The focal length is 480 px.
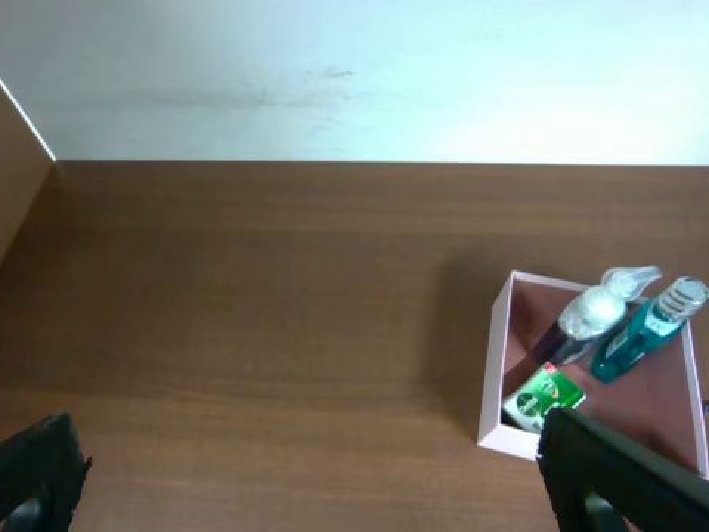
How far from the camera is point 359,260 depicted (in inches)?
27.96

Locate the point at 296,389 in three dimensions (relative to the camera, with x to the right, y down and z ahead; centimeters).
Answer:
(-7.5, 15.6, 60.3)

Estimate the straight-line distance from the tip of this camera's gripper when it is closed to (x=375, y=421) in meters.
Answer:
0.512

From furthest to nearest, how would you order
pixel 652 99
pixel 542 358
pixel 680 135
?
pixel 680 135 → pixel 652 99 → pixel 542 358

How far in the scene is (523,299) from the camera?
24.49 inches

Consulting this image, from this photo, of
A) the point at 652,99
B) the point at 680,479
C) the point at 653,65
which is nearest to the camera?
the point at 680,479

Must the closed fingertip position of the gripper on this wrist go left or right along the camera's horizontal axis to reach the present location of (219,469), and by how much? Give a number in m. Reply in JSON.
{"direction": "left", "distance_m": 0.151}

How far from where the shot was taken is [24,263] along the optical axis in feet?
2.330

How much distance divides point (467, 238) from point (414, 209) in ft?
0.311

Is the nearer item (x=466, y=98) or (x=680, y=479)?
(x=680, y=479)

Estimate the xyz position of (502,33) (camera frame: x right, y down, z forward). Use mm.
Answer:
(188, -297, 624)

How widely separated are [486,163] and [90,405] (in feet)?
2.284

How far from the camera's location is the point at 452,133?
76.6 centimetres

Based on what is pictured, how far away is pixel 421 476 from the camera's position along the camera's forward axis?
54.9 cm

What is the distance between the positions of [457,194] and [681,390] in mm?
396

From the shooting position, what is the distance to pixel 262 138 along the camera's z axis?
78.2cm

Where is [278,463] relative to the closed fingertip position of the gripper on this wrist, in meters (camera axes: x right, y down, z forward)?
(-0.082, 0.197, 0.460)

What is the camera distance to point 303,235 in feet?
2.417

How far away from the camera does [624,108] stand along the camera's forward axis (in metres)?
0.719

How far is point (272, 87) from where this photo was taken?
0.700 metres

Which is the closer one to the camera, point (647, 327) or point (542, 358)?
point (647, 327)

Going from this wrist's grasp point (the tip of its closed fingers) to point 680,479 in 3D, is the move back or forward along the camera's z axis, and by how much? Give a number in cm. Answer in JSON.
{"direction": "back", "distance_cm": 2.6}

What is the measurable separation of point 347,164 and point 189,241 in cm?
29.2

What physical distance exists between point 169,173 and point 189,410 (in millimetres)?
425

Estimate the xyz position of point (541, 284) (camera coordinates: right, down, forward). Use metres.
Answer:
(0.222, 0.022, 0.592)

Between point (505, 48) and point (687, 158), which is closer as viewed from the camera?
point (505, 48)

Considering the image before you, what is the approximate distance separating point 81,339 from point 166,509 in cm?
26.6
